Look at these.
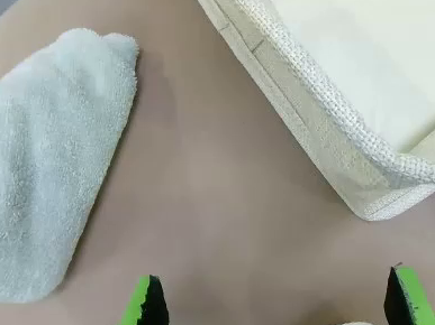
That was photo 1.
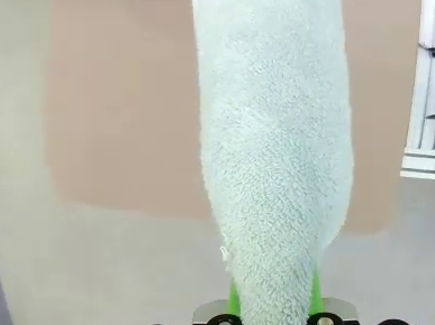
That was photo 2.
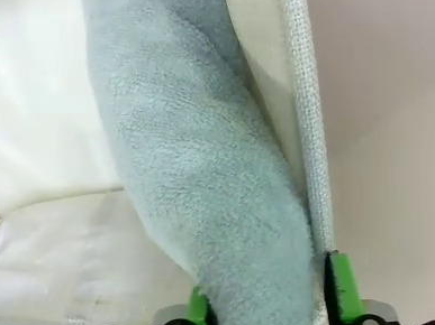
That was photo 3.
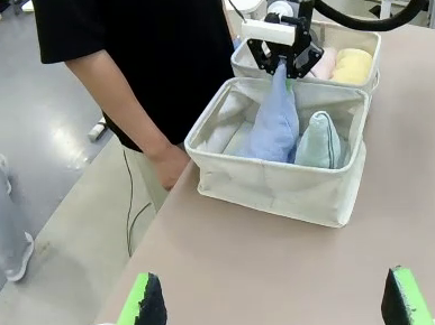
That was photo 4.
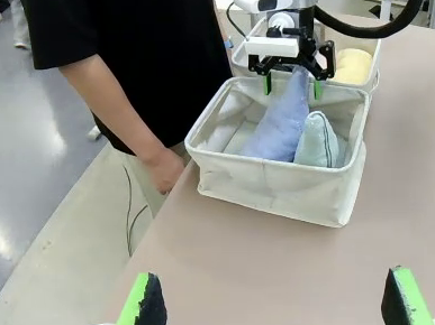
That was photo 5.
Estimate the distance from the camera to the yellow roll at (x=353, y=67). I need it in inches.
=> 32
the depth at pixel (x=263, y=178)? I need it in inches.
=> 25
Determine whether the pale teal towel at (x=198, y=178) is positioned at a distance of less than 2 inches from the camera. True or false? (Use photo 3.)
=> false
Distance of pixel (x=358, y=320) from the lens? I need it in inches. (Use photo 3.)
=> 4
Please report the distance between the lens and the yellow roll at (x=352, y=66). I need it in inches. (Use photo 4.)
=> 32
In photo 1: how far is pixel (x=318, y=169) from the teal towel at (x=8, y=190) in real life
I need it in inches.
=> 7
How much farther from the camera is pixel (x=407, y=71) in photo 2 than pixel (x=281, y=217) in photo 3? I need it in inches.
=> 16
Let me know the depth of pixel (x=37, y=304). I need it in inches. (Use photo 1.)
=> 11
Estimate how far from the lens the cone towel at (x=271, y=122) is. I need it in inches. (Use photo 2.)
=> 6
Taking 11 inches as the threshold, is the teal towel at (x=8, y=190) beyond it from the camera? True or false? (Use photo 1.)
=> false
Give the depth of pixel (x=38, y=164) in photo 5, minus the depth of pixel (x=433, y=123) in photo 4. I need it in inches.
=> 57
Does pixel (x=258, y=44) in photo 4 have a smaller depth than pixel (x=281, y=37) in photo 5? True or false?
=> false
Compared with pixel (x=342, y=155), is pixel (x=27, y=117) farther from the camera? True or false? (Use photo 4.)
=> true
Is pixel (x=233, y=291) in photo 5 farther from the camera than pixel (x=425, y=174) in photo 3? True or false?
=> true
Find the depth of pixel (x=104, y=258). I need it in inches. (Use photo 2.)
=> 70
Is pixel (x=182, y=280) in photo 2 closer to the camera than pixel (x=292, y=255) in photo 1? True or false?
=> false
